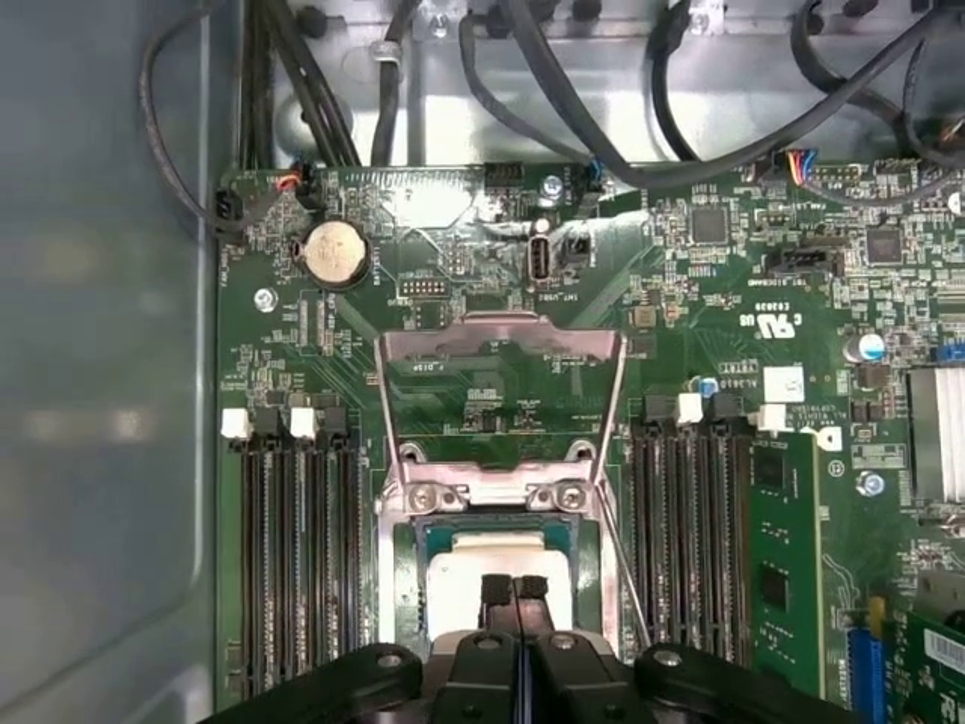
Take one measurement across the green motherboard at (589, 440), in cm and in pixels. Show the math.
Physical size ≈ 21.7 cm
Edge pixels: (223, 434), (914, 447)
Size in the image = √((914 - 223)² + (447 - 434)²) = 691 px
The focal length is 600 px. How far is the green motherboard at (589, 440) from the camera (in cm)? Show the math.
Distance = focal length · physical size / size in the image = 600 · 21.7 / 691 = 18.8 cm
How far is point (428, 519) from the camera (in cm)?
18.6
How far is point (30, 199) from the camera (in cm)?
11.6
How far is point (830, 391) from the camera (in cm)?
19.3
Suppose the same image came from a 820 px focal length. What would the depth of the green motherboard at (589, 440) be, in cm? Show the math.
Distance = focal length · physical size / size in the image = 820 · 21.7 / 691 = 25.8 cm
